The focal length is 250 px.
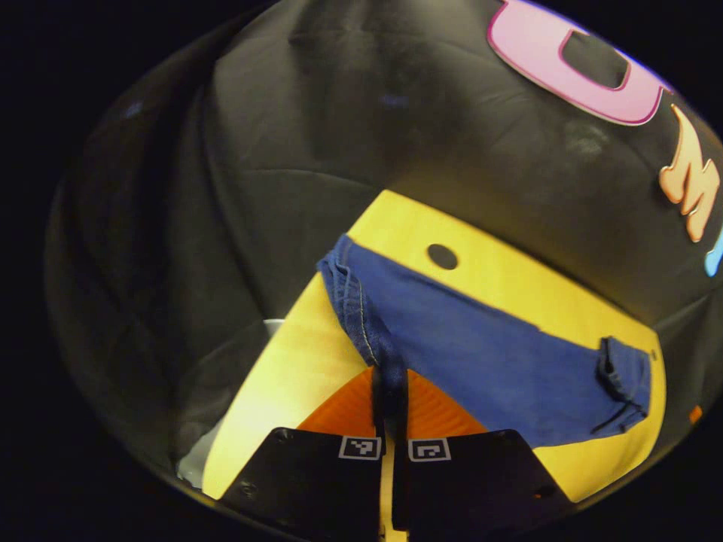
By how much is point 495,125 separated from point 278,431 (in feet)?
1.195

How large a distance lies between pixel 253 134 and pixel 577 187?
0.513 metres

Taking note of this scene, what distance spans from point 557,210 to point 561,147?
0.113 metres

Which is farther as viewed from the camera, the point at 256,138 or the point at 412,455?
the point at 256,138

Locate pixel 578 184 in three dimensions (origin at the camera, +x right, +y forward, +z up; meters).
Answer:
(0.299, 0.216, 0.147)

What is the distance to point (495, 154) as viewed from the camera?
24.4 centimetres

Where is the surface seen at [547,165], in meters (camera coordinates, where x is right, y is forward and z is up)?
(0.243, 0.222, 0.167)

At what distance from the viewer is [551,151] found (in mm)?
206

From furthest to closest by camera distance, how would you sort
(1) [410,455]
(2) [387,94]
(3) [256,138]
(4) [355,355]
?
(3) [256,138], (2) [387,94], (4) [355,355], (1) [410,455]

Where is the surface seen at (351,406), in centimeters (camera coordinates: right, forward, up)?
(-0.6, 8.7, -6.5)

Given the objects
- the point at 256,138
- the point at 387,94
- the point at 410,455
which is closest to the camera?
the point at 410,455

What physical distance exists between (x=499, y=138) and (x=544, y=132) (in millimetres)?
68

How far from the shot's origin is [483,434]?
0.055 meters

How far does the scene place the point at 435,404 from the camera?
87 millimetres

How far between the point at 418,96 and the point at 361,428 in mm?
350

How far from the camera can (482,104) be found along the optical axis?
198 millimetres

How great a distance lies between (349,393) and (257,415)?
82 millimetres

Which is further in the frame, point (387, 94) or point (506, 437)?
point (387, 94)

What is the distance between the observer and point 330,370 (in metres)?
0.157

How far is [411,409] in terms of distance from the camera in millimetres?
84

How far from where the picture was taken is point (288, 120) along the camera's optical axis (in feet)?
0.946

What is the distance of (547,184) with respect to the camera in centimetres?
24.1
